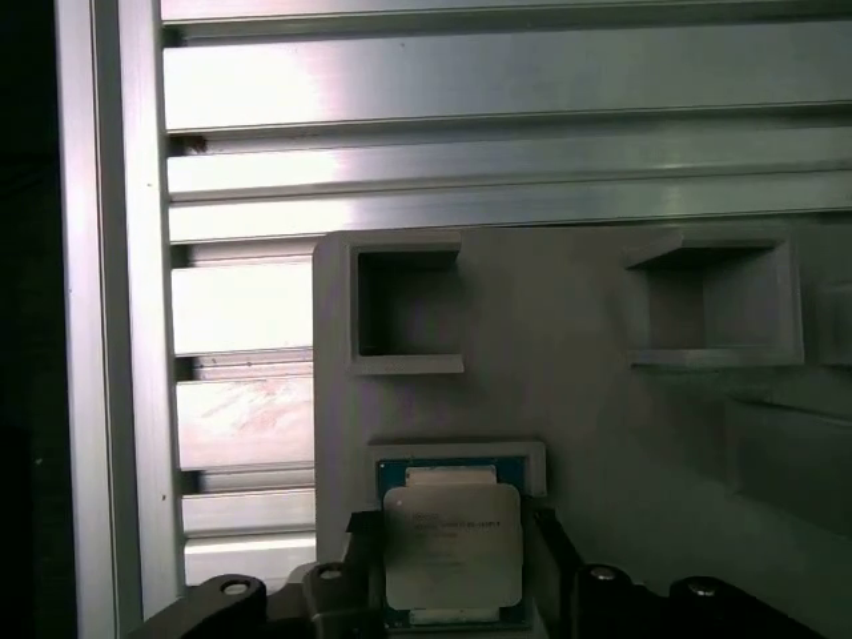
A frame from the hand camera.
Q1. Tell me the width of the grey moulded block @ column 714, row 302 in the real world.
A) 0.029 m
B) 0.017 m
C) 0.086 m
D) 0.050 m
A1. D

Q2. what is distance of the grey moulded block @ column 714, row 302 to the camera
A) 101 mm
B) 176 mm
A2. B

